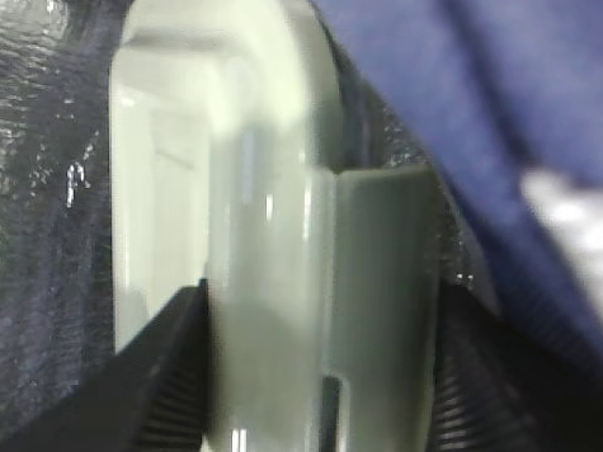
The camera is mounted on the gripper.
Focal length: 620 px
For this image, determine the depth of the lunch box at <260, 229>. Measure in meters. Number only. 0.096
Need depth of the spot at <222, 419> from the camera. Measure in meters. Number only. 0.108
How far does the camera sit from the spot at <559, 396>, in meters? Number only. 0.079
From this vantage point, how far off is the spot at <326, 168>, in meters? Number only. 0.087
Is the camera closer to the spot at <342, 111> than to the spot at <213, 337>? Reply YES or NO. YES.
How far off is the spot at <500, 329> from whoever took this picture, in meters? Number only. 0.096
